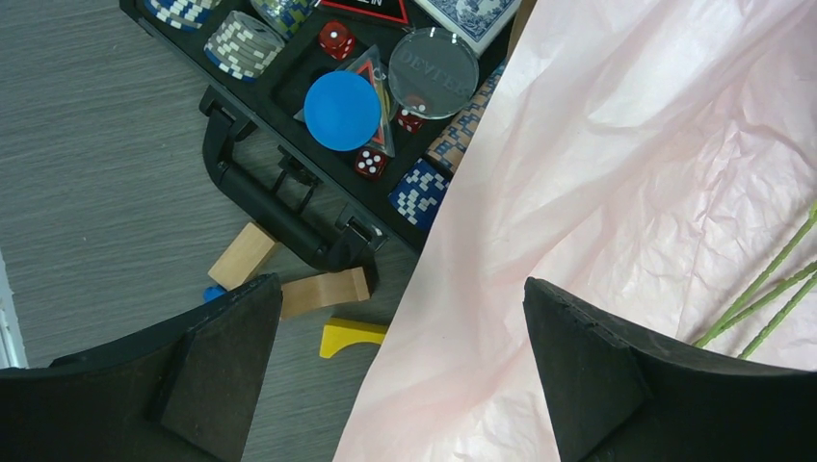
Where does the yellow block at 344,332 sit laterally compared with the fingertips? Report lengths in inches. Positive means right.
-1.7
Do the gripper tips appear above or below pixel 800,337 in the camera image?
Above.
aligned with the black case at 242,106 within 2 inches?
No.
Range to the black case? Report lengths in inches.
10.6
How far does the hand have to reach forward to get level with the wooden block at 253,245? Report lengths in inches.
4.1
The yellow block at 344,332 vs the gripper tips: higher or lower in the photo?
Lower.
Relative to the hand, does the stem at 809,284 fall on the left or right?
right
